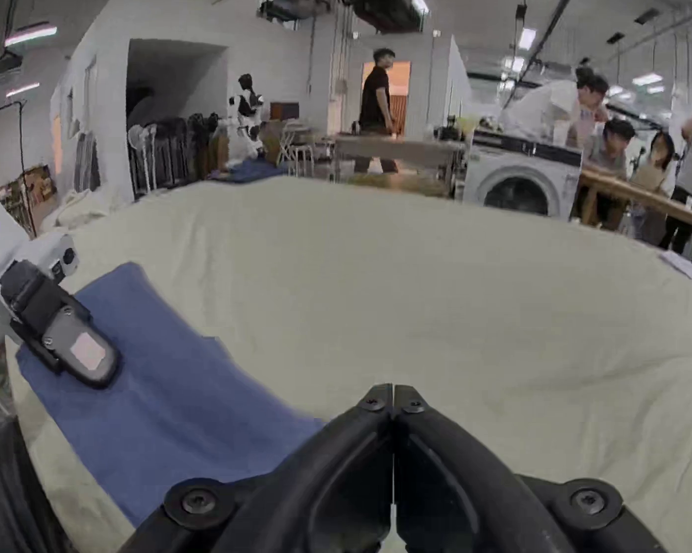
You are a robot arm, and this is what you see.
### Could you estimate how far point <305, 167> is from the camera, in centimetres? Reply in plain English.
Seen from the camera, point <305, 167> lies at a depth of 443.5 centimetres.

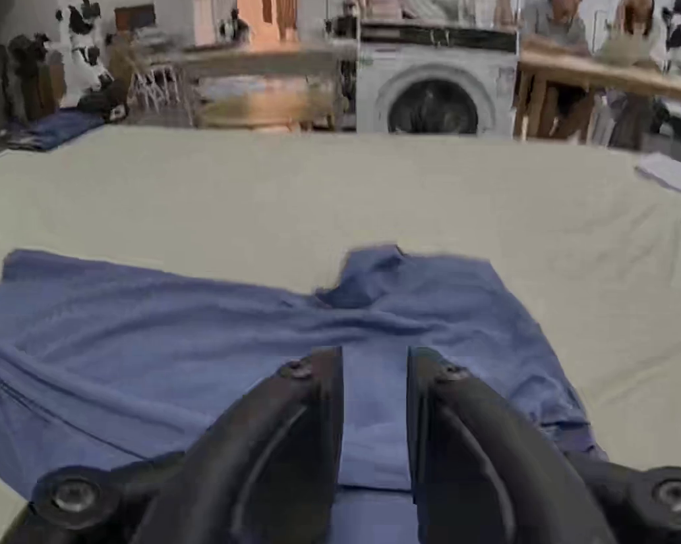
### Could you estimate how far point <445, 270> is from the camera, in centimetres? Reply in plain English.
Seen from the camera, point <445, 270> lies at a depth of 36.9 centimetres.

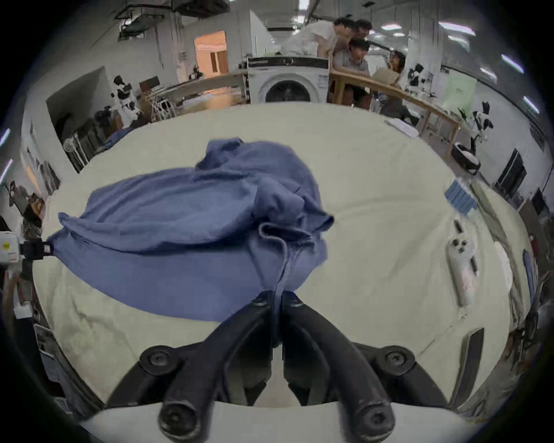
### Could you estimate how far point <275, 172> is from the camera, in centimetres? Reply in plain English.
Seen from the camera, point <275, 172> lies at a depth of 27.2 centimetres.

